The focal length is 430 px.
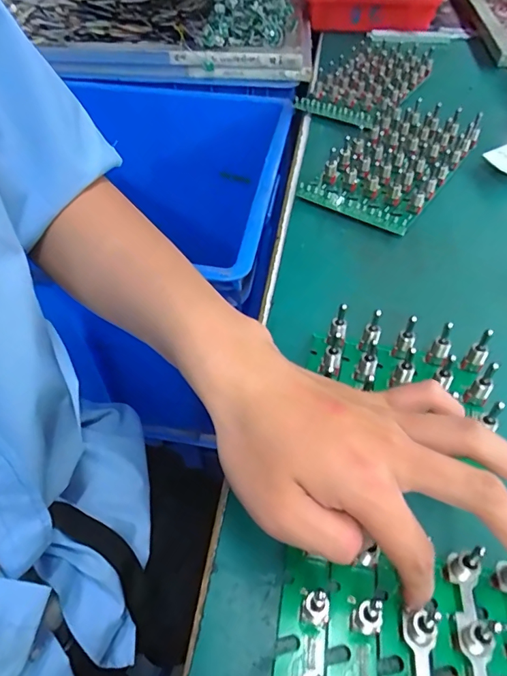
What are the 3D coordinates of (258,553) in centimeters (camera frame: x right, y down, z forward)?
(0.3, 12.6, 25.2)

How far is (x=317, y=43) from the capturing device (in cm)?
82.0

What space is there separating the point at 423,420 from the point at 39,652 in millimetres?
306

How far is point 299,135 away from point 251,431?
49.7 cm

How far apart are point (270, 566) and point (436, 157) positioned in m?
0.473

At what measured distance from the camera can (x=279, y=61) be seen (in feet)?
2.241

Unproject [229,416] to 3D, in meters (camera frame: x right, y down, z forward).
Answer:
(-0.012, 0.039, 0.215)

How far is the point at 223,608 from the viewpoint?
0.234 meters

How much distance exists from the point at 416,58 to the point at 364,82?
0.119 m

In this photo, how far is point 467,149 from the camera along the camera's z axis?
0.528m

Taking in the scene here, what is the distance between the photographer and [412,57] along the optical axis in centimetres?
67.5

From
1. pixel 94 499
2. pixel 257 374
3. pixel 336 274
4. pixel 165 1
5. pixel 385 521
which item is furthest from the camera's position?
pixel 165 1

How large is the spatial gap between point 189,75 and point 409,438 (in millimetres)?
734

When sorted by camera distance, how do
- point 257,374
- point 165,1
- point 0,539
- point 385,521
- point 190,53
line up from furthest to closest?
point 165,1 → point 190,53 → point 0,539 → point 257,374 → point 385,521

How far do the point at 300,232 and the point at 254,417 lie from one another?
31.7 centimetres

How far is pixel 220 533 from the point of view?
0.261 m

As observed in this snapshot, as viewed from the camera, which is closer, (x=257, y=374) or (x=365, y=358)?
(x=257, y=374)

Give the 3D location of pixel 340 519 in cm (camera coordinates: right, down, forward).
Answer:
(3.9, 8.2, 19.4)

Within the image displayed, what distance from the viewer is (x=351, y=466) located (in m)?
0.189

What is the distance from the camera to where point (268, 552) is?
9.89 inches

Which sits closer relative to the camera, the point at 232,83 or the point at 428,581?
the point at 428,581

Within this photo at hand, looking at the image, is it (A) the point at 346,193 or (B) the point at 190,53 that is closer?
(A) the point at 346,193

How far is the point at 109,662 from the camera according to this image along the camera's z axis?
35.8 centimetres
